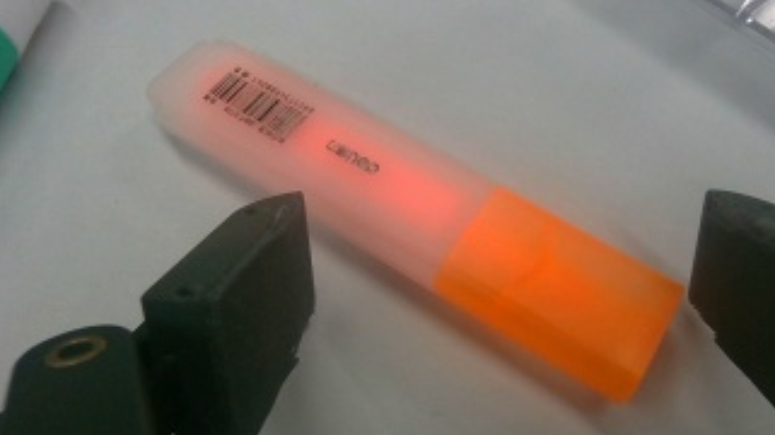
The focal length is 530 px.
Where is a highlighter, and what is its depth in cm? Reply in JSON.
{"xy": [580, 305], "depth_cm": 9.1}
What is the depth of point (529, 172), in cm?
12.0
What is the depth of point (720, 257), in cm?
8.4
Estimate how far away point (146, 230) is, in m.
0.115
